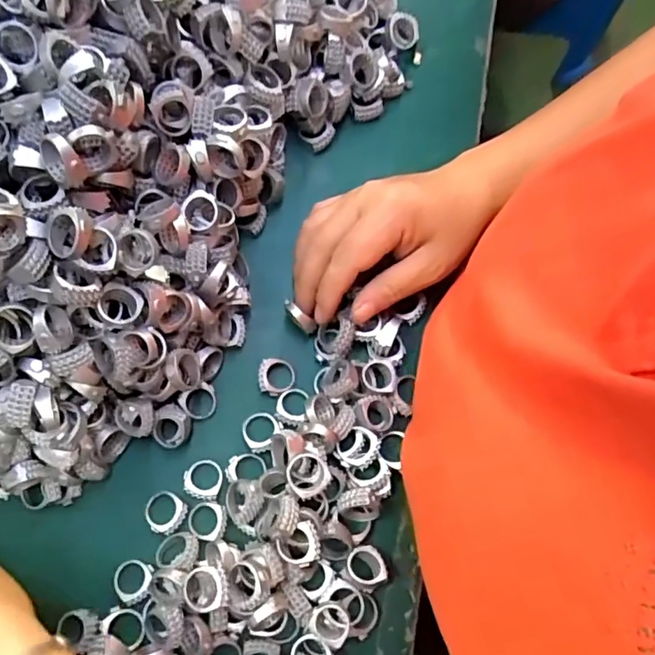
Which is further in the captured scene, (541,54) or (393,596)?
(541,54)

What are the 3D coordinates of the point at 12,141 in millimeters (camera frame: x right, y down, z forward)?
(-161, -94, 274)

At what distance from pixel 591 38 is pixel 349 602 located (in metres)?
1.210

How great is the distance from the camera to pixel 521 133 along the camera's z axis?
1.219 ft

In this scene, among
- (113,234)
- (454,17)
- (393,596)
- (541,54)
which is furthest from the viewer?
(541,54)

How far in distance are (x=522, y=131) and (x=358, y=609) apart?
0.311 m

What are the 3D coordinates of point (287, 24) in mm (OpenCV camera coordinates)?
(-26, -178, 344)

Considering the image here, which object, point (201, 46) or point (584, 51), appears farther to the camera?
point (584, 51)

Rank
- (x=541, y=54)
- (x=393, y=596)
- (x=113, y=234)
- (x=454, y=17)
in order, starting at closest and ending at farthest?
(x=113, y=234)
(x=393, y=596)
(x=454, y=17)
(x=541, y=54)

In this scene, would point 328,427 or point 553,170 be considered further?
point 328,427

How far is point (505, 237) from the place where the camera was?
30.4cm

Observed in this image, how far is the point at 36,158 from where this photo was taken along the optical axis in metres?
0.268

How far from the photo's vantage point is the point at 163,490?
0.319 m

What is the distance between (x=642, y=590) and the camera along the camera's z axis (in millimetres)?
146

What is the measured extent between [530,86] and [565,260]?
3.513ft

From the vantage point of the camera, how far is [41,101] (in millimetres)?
271

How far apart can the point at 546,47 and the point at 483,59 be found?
81.8 centimetres

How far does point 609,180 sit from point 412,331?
0.492 feet

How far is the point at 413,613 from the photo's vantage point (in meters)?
0.319

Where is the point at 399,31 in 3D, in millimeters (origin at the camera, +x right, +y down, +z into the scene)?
(48, -206, 414)

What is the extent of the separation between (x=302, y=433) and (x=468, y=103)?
27.0 centimetres

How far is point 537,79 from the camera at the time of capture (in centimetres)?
117.9

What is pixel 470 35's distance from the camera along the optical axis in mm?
433
